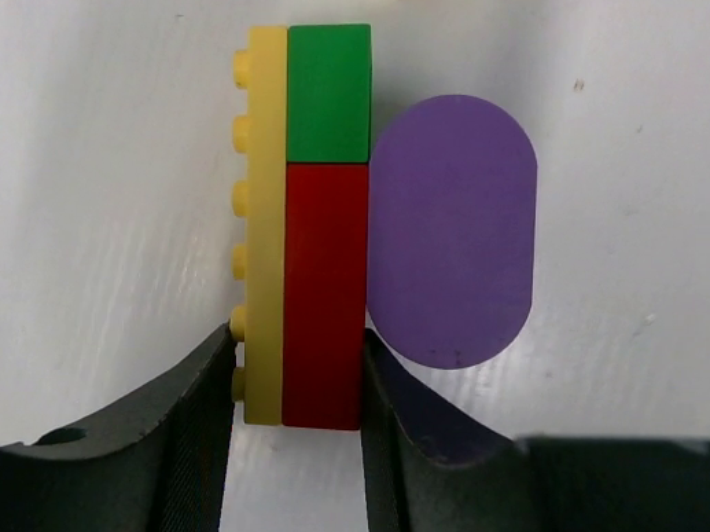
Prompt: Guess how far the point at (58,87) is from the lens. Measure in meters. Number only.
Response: 0.160

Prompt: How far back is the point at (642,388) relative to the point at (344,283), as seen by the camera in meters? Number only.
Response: 0.048

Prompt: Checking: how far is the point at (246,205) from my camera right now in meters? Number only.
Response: 0.129

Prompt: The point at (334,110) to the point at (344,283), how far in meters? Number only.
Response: 0.041

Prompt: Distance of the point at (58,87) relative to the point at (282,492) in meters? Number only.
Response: 0.147

